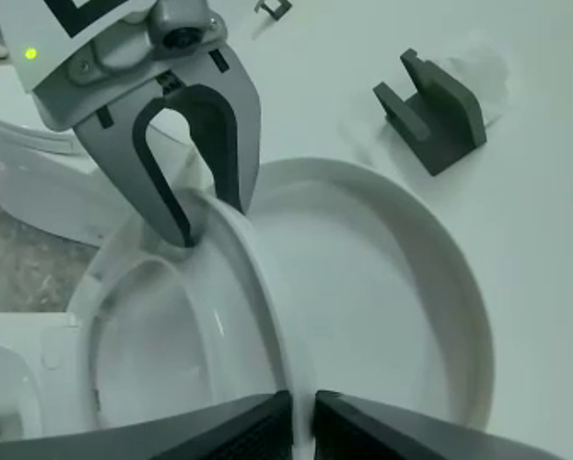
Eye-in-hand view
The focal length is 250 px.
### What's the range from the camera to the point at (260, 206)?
0.257 m

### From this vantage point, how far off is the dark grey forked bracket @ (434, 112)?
0.376 m

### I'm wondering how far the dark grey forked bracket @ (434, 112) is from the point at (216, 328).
0.452 m

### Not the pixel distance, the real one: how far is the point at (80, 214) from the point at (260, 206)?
0.882 m

